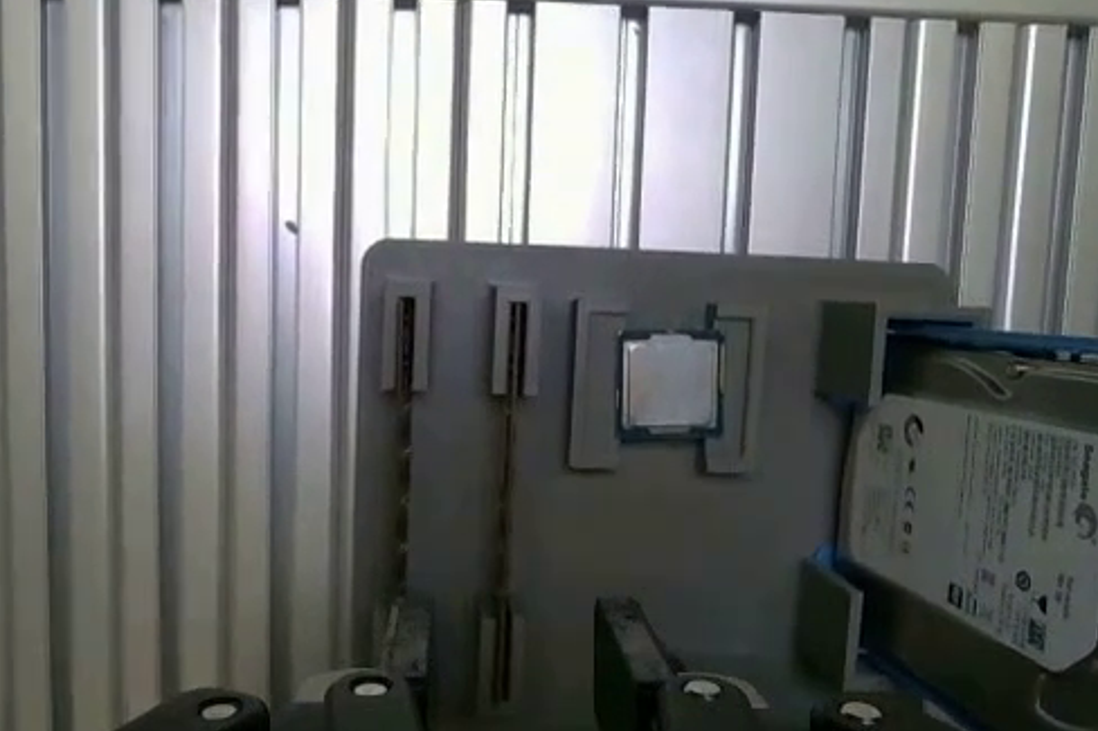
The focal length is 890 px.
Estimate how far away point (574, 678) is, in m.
0.319
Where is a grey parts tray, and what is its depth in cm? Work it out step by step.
Pixel: (691, 527)
Opposite edges: (356, 505), (833, 526)
Apparent span = √((833 - 356)² + (526 - 505)²) = 477 px
Physical span ≈ 17.0 cm
Depth = focal length × physical span / apparent span = 890 × 17.0 / 477 = 31.7 cm
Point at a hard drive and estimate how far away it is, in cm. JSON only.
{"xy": [1006, 473], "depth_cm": 22.8}
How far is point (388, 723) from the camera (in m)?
0.105
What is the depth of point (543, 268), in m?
0.305
